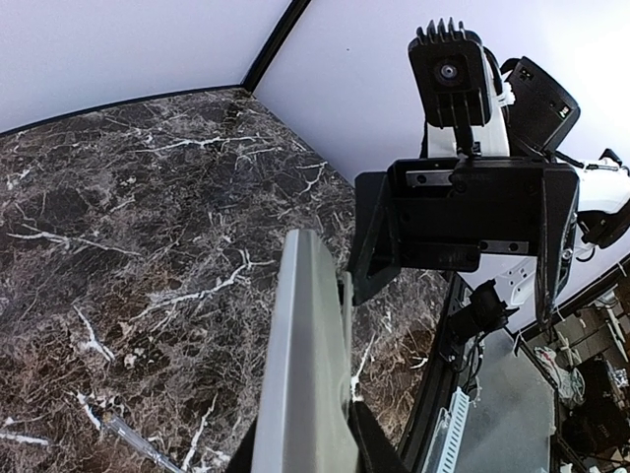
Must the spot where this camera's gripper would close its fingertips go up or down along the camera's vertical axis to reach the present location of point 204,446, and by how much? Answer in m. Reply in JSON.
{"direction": "down", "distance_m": 0.155}

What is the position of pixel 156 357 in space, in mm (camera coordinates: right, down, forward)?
(-158, 125, 314)

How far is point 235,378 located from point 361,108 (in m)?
0.662

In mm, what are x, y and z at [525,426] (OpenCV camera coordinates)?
(501, 432, 578)

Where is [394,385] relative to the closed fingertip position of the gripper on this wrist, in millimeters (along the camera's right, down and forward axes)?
(130, 171, 377)

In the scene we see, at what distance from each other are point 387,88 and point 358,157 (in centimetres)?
18.8

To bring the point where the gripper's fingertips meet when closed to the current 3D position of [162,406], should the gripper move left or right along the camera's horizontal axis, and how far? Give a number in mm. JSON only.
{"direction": "left", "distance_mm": 146}

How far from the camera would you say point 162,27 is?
1.582 feet

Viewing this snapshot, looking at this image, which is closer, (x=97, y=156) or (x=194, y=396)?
(x=194, y=396)

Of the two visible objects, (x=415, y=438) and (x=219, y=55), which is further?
(x=219, y=55)

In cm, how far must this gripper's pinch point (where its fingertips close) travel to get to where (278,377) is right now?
3.1

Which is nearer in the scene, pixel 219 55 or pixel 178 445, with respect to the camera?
pixel 178 445

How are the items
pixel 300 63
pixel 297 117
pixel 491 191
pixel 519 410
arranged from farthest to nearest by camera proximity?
pixel 297 117 > pixel 300 63 > pixel 519 410 > pixel 491 191

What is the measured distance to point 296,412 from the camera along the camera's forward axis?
63 mm

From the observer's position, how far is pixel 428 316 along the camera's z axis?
0.628m

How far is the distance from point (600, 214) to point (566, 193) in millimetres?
375

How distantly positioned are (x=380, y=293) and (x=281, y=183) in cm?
27.0

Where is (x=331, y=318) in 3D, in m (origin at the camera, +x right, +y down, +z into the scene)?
(0.008, 0.026, 0.107)

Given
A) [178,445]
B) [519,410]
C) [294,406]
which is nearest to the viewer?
[294,406]

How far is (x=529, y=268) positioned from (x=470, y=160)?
42.5cm

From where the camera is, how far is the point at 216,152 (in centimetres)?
57.7

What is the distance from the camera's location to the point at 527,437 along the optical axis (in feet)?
1.832

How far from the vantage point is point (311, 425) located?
61 millimetres

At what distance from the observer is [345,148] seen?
0.831 meters

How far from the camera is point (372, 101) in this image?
2.458 ft

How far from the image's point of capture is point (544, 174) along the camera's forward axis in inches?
5.39

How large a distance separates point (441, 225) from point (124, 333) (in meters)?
0.315
